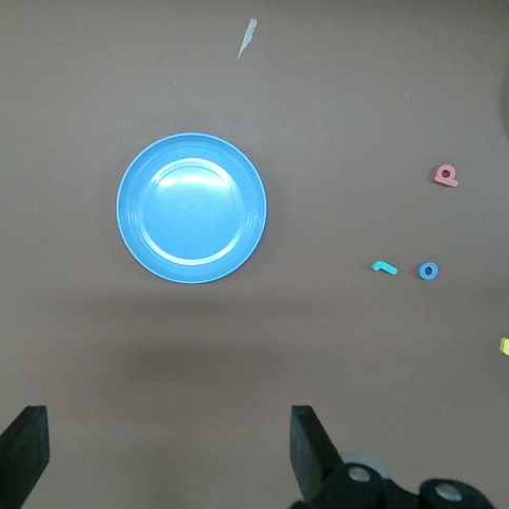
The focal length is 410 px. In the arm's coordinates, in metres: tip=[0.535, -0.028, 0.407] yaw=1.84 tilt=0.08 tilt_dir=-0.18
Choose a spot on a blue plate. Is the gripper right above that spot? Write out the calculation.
Blue plate: at (191, 208)
Going straight down, the gripper lands at: (198, 258)
Error right in the picture ≈ -0.008 m
Error up in the picture ≈ 0.068 m
Picture right, in the arm's axes = (cos(yaw), sin(yaw)) = (cos(1.84), sin(1.84)) = (-0.266, 0.964)
Picture up, in the arm's axes = (-sin(yaw), cos(yaw)) = (-0.964, -0.266)
Move = error right * picture right + error up * picture up = -0.008 * (-0.266, 0.964) + 0.068 * (-0.964, -0.266) = (-0.063, -0.026) m
Goal = tip + move = (0.535, -0.028) + (-0.063, -0.026) = (0.472, -0.054) m
Distance to move = sqrt((-0.063)^2 + (-0.026)^2) = 0.068 m
Lined up (within 0.02 m)? 0.068 >= 0.02, so no
